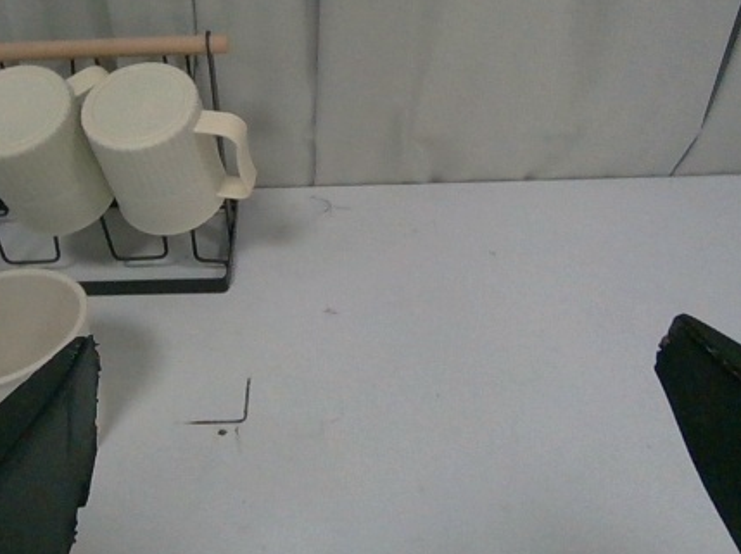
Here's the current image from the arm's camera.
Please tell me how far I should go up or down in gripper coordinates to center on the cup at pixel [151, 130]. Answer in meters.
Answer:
down by 0.113 meters
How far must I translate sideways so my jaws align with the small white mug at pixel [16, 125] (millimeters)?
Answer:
left by 183 millimeters
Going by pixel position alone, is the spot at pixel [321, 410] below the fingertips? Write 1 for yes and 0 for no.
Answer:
1
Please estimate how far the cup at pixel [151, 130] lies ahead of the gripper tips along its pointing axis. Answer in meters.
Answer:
0.309 meters
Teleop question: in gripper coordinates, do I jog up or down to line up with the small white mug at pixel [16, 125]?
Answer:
down
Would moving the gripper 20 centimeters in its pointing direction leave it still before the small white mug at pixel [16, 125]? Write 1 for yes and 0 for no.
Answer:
1
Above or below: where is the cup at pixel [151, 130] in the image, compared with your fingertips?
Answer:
above
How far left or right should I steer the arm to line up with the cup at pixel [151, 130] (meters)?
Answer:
left by 0.099 meters
